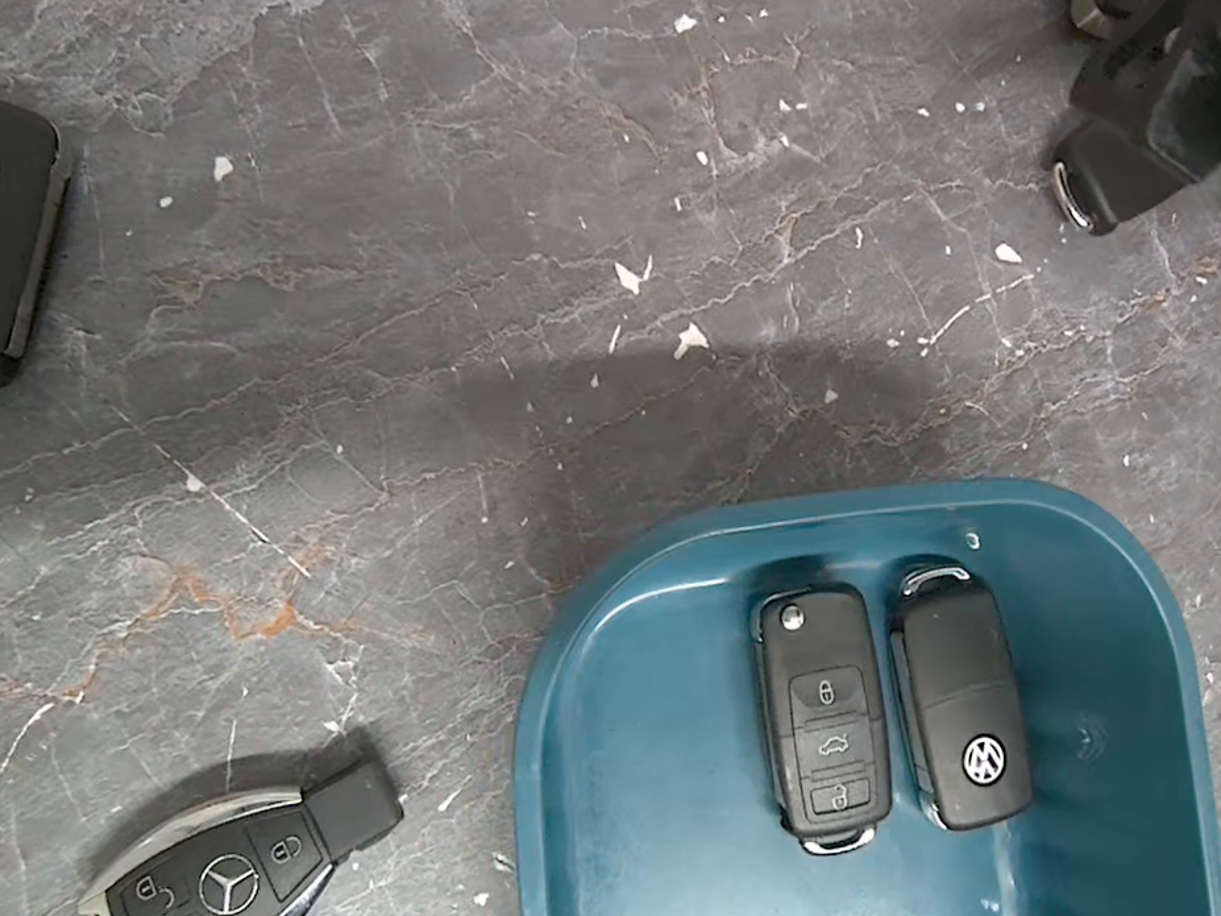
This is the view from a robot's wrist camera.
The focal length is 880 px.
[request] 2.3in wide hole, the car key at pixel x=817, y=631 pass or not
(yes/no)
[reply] yes
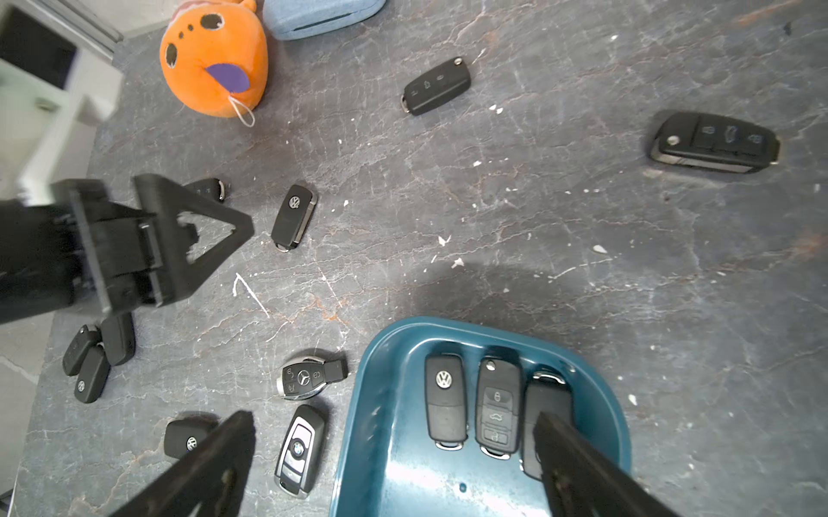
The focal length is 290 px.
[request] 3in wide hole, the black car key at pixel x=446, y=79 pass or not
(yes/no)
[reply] yes
